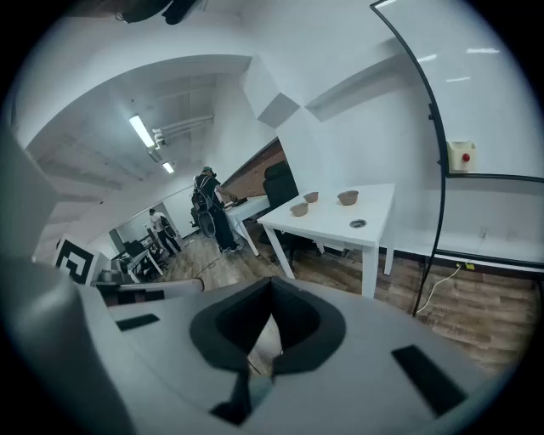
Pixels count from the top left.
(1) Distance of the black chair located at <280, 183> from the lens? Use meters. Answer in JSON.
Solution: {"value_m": 1.58}
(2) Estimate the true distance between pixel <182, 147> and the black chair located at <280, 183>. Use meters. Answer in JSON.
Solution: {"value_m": 3.80}
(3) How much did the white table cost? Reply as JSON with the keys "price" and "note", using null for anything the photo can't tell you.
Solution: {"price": null, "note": "The photo doesn't show what the table cost."}
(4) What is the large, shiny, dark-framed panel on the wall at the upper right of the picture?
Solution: It is a whiteboard.
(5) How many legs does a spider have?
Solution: A spider has eight legs.
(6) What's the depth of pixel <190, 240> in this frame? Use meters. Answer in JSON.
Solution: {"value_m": 4.63}
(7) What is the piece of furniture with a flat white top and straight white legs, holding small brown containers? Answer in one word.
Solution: Table
